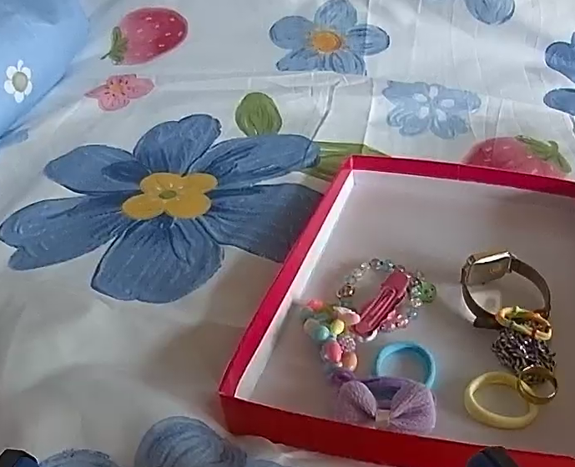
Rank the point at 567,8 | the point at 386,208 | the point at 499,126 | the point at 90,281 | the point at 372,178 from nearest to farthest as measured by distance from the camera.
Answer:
the point at 90,281, the point at 386,208, the point at 372,178, the point at 499,126, the point at 567,8

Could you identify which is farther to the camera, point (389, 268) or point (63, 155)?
point (63, 155)

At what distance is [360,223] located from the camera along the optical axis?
406 millimetres

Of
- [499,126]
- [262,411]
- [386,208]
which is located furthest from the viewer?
[499,126]

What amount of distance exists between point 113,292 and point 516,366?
0.838 feet

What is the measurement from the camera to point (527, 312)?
28.1 cm

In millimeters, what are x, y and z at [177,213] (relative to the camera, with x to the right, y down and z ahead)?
(-89, -17, 413)

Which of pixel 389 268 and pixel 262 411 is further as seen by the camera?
pixel 389 268

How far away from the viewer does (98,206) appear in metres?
0.42

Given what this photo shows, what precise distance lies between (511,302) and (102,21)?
646mm

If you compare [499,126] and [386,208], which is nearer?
[386,208]

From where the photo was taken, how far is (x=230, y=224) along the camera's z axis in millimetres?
398

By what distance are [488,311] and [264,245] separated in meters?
0.16

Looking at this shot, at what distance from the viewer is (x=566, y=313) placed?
0.974 feet

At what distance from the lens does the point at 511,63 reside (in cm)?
61.8

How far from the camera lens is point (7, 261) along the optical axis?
1.174 ft

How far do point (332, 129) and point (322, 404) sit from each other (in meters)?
0.34

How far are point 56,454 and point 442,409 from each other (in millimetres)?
196

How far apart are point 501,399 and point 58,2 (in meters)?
0.70

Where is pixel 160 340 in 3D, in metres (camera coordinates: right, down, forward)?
(-0.073, 0.061, 0.289)

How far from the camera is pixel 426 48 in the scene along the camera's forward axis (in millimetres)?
623

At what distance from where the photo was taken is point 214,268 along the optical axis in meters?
0.35

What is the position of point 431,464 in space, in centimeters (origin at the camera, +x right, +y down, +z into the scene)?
(6.4, 9.7, 20.1)
